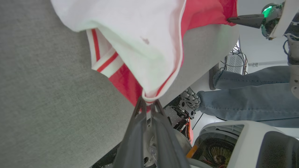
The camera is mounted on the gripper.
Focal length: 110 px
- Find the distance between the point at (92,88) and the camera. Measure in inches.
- 5.4 inches
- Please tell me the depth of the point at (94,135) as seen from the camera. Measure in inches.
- 5.9 inches
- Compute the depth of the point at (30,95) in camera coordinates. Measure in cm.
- 10.5 centimetres
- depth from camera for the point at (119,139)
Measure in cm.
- 17.1 centimetres
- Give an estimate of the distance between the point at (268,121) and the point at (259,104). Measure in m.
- 0.089 metres
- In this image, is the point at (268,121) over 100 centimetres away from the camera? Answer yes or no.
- no
